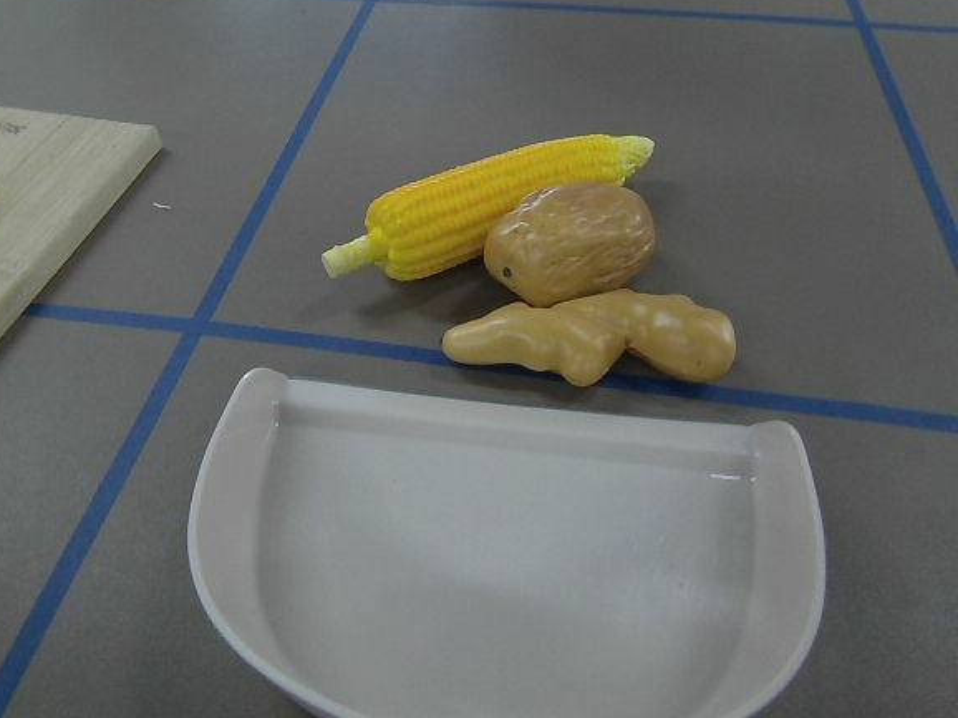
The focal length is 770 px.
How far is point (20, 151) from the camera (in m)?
0.49
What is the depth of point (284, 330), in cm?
39.6
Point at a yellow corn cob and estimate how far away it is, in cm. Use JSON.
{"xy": [430, 224], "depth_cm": 38.6}
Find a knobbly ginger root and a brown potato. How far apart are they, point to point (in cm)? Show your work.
Knobbly ginger root: at (577, 337), depth: about 35.1 cm
Brown potato: at (577, 241), depth: about 36.5 cm
Offset across the image: about 4.5 cm
Depth offset = 36.5 - 35.1 = 1.4 cm
Total distance = sqrt(offset across the image^2 + depth offset^2) = sqrt(4.5^2 + 1.4^2) = 4.7 cm
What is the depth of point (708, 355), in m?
0.34
